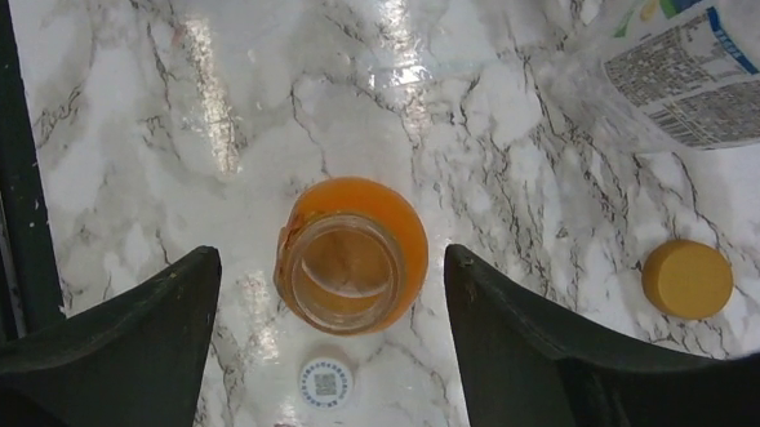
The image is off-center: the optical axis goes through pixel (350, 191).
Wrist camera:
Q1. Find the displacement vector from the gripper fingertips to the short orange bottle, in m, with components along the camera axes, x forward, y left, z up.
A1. (0.019, -0.006, -0.004)

